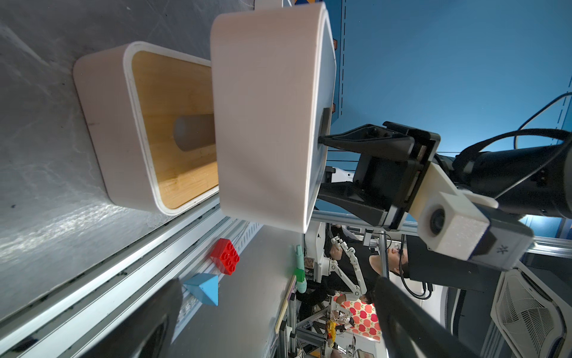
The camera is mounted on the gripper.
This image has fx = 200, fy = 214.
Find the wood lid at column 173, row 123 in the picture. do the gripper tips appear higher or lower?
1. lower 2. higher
1
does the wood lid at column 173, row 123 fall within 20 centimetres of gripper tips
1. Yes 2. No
1
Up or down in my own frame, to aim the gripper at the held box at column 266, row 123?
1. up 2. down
1
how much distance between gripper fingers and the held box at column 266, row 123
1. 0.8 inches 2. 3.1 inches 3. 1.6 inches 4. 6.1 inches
2
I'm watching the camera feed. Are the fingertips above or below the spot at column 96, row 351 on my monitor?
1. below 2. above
2
